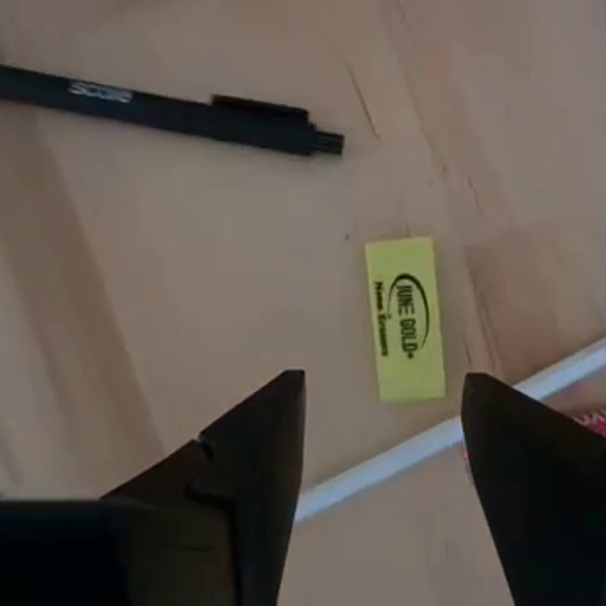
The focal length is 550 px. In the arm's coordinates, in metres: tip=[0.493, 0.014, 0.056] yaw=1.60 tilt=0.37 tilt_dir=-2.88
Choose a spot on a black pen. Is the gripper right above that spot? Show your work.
Black pen: pixel (238, 120)
Going straight down, the gripper lands at: (395, 372)
Error right in the image ≈ -0.047 m
Error up in the image ≈ 0.075 m
Image right, in the arm's axes = (cos(yaw), sin(yaw)) = (cos(1.60), sin(1.60)) = (-0.029, 1.000)
Image up, in the arm's axes = (-sin(yaw), cos(yaw)) = (-1.000, -0.029)
Move = error right × image right + error up × image up = -0.047 × (-0.029, 1.000) + 0.075 × (-1.000, -0.029) = (-0.074, -0.049) m
Target = tip + move = (0.493, 0.014) + (-0.074, -0.049) = (0.419, -0.035) m
Length of the move = √((-0.074)² + (-0.049)²) = 0.089 m
Lined up (within 0.02 m)? 0.089 ≥ 0.02, so no
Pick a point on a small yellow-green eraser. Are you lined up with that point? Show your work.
Small yellow-green eraser: pixel (403, 288)
Going straight down, the gripper lands at: (395, 372)
Error right in the image ≈ 0.002 m
Error up in the image ≈ 0.025 m
Image right, in the arm's axes = (cos(yaw), sin(yaw)) = (cos(1.60), sin(1.60)) = (-0.029, 1.000)
Image up, in the arm's axes = (-sin(yaw), cos(yaw)) = (-1.000, -0.029)
Move = error right × image right + error up × image up = 0.002 × (-0.029, 1.000) + 0.025 × (-1.000, -0.029) = (-0.025, 0.001) m
Target = tip + move = (0.493, 0.014) + (-0.025, 0.001) = (0.468, 0.015) m
Length of the move = √((-0.025)² + 0.001²) = 0.025 m
Lined up (within 0.02 m)? 0.025 ≥ 0.02, so no
